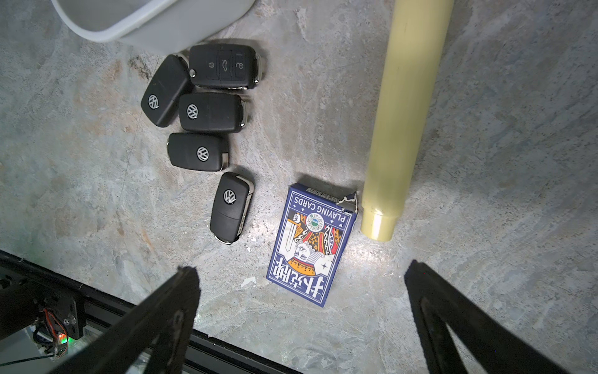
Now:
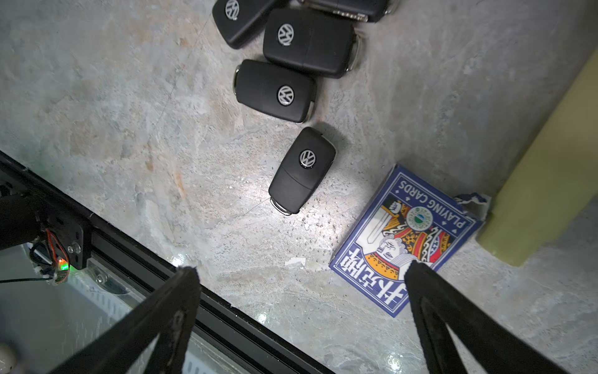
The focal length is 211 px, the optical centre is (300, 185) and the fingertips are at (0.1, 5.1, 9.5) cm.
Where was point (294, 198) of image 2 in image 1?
[228, 230]
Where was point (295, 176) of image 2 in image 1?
[224, 212]
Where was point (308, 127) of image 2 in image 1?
[227, 171]
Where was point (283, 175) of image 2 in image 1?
[216, 214]
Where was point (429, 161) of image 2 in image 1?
[319, 176]
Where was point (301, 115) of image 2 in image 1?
[219, 165]
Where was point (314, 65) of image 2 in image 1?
[217, 128]
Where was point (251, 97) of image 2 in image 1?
[179, 160]
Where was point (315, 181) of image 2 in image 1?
[240, 212]
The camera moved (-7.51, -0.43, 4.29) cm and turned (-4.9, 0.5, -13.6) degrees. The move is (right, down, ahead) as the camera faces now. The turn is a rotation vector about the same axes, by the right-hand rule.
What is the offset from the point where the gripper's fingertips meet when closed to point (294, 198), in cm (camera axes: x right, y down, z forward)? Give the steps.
In image 1: (228, 230)
Lens distortion: small
With the camera's turn undone = (228, 230) rotated by (4.9, -0.5, 13.6) degrees = (220, 194)
Disparity in x = 220 - 294 = -74 px
Pixels from centre = 220 - 300 = -80 px
Depth = (focal length · move right - pixels from centre · move ahead) / disparity = (211 · (-7.51) - (-80) · 4.29) / (-74) = (-1584.61 - (-343.2)) / (-74) = -1241.41 / (-74) = 16.8 cm
Right of the camera = (x - centre x) · depth / focal length = (294 - 300) · 16.8 / 211 = -0.5 cm
Down from the camera = (y - centre y) · depth / focal length = (198 - 185) · 16.8 / 211 = 1.0 cm
Offset = (right, down, depth) - fingertips = (-0.5, 1.0, 16.8) - (0.1, 5.1, 9.5) = (-0.6, -4.1, 7.3) cm
Would closing now pinch that exact spot? no
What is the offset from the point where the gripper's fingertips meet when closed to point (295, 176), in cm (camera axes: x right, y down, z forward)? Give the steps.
In image 1: (224, 212)
Lens distortion: small
With the camera's turn undone = (224, 212) rotated by (4.9, -0.5, 13.6) degrees = (220, 175)
Disparity in x = 220 - 295 = -75 px
Pixels from centre = 220 - 300 = -80 px
Depth = (focal length · move right - pixels from centre · move ahead) / disparity = (211 · (-7.51) - (-80) · 4.29) / (-75) = (-1584.61 - (-343.2)) / (-75) = -1241.41 / (-75) = 16.6 cm
Right of the camera = (x - centre x) · depth / focal length = (295 - 300) · 16.6 / 211 = -0.4 cm
Down from the camera = (y - centre y) · depth / focal length = (176 - 185) · 16.6 / 211 = -0.7 cm
Offset = (right, down, depth) - fingertips = (-0.4, -0.7, 16.6) - (0.1, 5.1, 9.5) = (-0.5, -5.8, 7.1) cm
Would closing now pinch that exact spot? no
